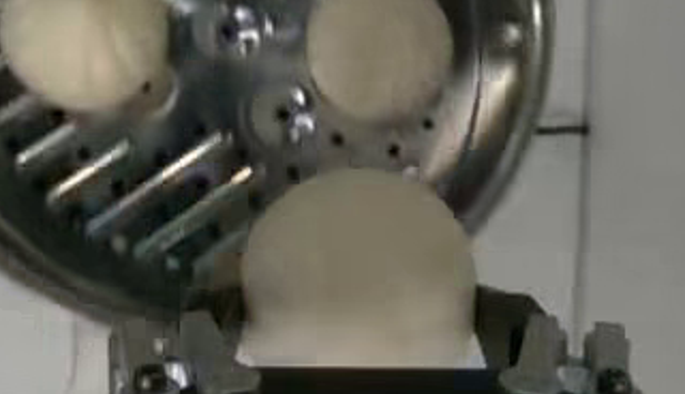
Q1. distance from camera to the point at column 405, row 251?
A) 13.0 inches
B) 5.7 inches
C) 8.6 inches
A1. C)

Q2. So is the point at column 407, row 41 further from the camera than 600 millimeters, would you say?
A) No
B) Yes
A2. A)

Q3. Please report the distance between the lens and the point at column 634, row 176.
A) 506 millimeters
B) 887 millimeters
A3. A)

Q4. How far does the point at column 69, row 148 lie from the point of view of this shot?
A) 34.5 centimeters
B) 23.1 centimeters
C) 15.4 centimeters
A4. A)

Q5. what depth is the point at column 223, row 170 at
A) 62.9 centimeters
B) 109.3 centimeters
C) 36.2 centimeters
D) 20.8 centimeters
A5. C)

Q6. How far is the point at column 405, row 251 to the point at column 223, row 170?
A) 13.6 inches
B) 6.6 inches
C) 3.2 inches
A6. B)

